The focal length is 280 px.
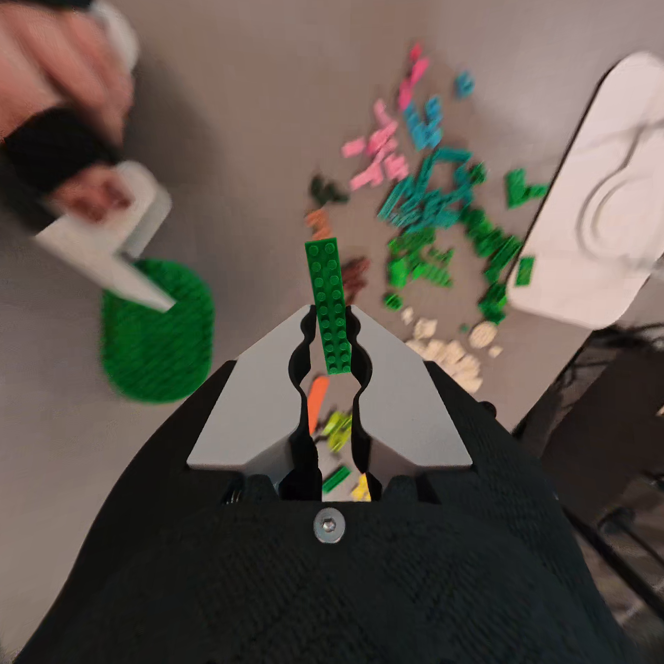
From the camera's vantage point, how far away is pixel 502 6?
210mm

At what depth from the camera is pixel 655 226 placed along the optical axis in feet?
0.948

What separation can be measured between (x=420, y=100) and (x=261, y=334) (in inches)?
9.51

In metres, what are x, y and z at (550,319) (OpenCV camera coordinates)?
(0.252, -0.015, 0.322)

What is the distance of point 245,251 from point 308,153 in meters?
0.096

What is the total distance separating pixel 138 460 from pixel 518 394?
41.2 cm

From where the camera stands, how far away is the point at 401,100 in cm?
21.4

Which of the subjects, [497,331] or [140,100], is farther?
[497,331]

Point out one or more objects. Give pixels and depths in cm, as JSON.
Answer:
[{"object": "plate", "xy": [158, 334], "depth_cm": 17.8}, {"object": "long green two-stud-wide strip", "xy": [329, 298], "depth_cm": 14.9}]

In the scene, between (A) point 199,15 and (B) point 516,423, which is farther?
(B) point 516,423

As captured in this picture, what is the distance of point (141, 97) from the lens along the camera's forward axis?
0.198 m

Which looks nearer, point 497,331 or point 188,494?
point 188,494

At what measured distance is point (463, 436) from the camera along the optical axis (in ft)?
0.229

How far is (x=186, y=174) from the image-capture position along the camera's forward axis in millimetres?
219

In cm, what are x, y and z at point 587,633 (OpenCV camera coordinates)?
(3.6, 4.3, 4.0)

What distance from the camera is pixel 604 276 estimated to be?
30.7 cm

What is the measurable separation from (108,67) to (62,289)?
0.581 feet

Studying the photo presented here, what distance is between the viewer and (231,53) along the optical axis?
0.645 feet
